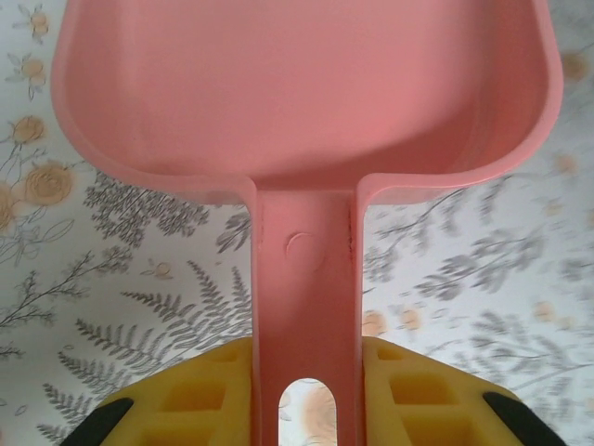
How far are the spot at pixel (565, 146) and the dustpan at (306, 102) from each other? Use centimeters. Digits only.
26.5
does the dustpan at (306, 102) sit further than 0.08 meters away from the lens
yep
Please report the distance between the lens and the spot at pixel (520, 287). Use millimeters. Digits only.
253
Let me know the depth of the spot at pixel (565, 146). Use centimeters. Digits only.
28.2
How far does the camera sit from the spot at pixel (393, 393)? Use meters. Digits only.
0.070
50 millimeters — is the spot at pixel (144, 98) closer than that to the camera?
nope
